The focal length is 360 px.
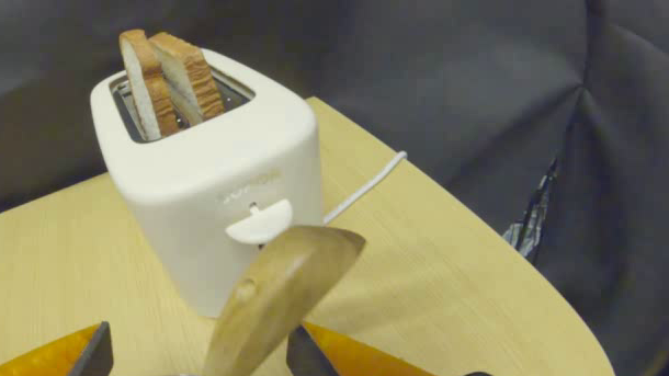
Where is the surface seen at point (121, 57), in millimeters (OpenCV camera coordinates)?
(-203, -153, 281)

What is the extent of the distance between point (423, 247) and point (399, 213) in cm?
4.8

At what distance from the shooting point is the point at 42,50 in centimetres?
22.7

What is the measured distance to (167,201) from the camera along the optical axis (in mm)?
158

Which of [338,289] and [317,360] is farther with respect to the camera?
[338,289]

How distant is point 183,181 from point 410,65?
412mm

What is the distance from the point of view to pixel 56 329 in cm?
21.5

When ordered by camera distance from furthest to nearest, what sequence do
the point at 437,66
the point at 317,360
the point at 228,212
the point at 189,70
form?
the point at 437,66, the point at 189,70, the point at 228,212, the point at 317,360

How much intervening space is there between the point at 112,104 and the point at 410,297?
29.9 centimetres

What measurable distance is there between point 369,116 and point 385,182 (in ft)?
0.599

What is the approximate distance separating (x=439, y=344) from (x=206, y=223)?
204 millimetres

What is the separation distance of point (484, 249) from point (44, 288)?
0.429m

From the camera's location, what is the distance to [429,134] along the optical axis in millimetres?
523

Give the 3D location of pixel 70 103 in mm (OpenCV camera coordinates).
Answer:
(-273, -106, 285)

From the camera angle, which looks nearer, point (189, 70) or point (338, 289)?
point (189, 70)

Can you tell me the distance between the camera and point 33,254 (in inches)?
10.81

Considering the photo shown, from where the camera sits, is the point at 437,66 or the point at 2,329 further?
the point at 437,66

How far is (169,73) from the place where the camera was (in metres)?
0.217

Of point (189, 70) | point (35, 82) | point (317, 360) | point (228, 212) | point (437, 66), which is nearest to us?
point (317, 360)

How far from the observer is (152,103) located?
0.687ft

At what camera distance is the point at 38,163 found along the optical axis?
0.312 metres

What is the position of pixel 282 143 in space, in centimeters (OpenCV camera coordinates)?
(-2.7, -2.7, 18.1)

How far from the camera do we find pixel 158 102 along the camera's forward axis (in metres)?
0.211
